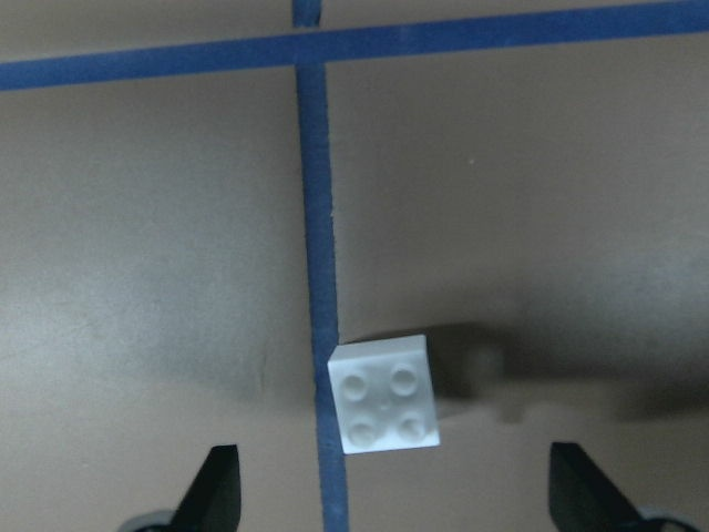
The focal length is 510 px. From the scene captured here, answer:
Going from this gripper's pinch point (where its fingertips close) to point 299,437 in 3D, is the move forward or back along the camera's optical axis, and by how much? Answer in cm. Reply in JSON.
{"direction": "forward", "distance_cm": 3.4}

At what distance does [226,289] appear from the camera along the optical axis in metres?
0.190

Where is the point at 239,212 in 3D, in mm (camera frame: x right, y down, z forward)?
(-42, -20, 184)

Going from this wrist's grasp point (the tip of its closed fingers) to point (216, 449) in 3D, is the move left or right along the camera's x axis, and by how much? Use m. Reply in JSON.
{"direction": "left", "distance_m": 0.051}

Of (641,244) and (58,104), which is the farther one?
(58,104)

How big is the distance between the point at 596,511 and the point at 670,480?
0.081 metres

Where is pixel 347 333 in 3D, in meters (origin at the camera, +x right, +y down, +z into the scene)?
(-0.004, 0.023, 0.185)

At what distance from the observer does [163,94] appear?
18.2 cm

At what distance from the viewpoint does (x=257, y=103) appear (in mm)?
178

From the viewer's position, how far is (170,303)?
0.194 metres

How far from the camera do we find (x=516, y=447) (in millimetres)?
182

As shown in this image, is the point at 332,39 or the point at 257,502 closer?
the point at 332,39

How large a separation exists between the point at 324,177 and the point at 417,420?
0.285 feet

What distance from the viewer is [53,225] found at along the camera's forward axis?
19.6 cm

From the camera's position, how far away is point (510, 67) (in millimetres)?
165

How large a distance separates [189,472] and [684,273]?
193 millimetres

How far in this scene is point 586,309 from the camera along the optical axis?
0.565ft

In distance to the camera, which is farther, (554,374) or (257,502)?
(257,502)

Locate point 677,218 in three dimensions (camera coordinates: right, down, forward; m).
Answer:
(0.103, -0.016, 0.165)

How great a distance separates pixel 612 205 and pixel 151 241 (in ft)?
0.530

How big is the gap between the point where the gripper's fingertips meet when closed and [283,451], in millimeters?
55

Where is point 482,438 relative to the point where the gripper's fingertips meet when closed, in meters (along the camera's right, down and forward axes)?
(0.032, 0.003, 0.023)

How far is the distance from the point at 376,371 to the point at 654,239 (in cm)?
10.0

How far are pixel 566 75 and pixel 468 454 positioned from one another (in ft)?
0.436

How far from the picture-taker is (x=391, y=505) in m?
0.192
